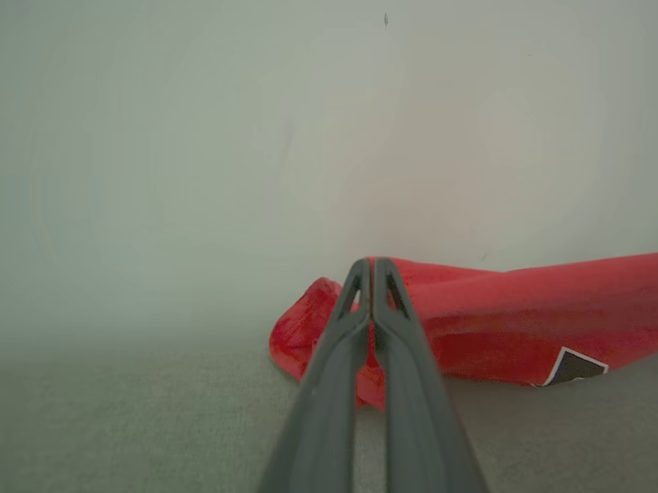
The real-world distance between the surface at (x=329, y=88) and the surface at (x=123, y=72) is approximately sixteen centimetres.
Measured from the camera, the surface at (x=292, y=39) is twenty-seven centimetres away.
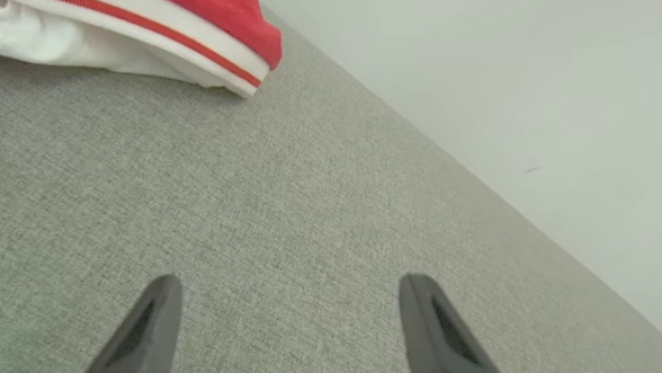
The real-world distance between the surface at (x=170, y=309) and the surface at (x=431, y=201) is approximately twenty-six centimetres.
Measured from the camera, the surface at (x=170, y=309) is nine centimetres away.
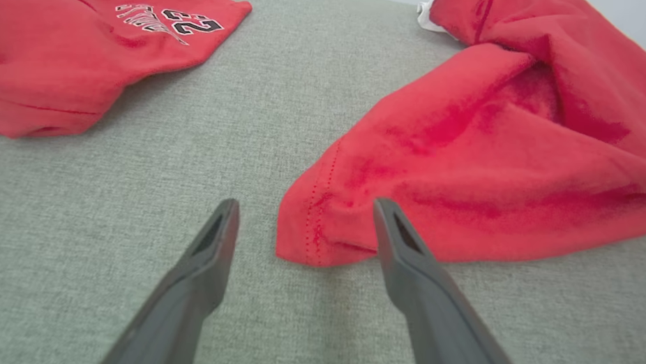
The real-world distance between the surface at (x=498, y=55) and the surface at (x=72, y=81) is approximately twenty-three centimetres.
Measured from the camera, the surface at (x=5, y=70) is twelve centimetres away.
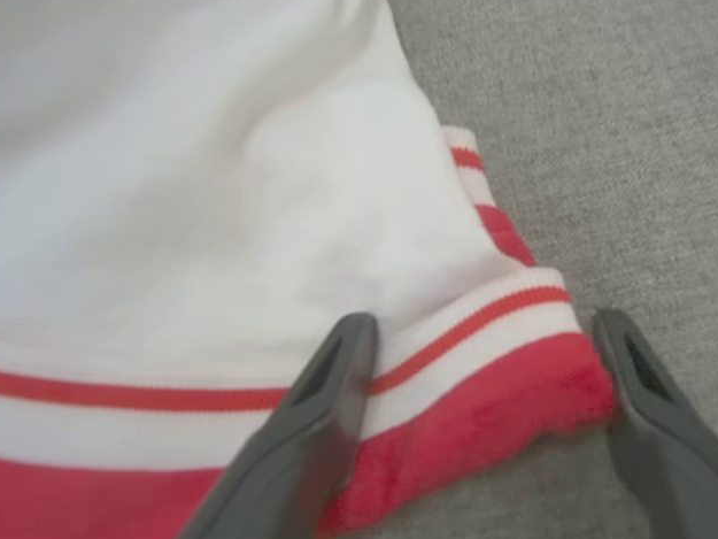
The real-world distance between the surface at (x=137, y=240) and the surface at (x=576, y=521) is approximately ten centimetres.
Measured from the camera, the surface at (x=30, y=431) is eleven centimetres away.
